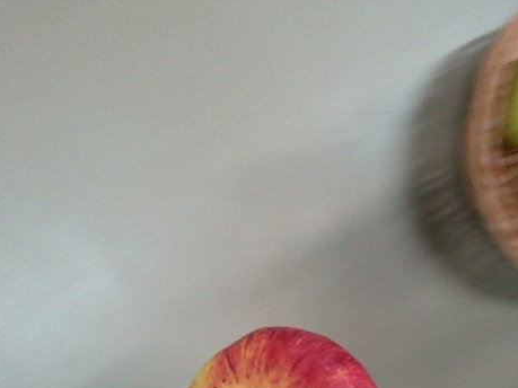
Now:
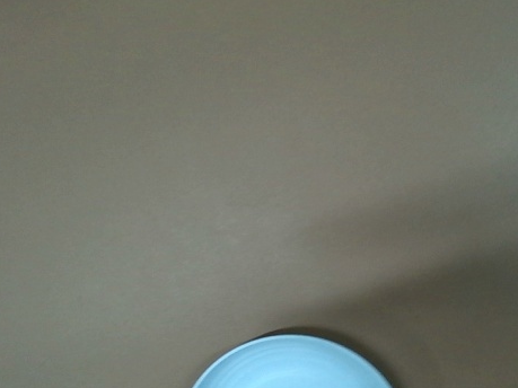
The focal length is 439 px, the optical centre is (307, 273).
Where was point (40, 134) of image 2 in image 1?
out of view
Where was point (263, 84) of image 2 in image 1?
out of view
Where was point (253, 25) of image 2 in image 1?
out of view
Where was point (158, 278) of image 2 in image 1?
out of view
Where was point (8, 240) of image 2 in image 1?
out of view
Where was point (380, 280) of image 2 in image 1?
out of view
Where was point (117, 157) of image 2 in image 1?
out of view
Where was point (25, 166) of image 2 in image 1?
out of view
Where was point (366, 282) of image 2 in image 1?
out of view
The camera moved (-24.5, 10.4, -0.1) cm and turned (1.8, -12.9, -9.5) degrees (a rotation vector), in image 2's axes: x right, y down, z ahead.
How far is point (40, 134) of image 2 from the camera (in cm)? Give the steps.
Same point in image 1: out of view, so can't triangulate
Estimated depth ≈ 39.0 cm
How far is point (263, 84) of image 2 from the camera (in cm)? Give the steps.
Same point in image 1: out of view, so can't triangulate
Estimated depth ≈ 37.4 cm
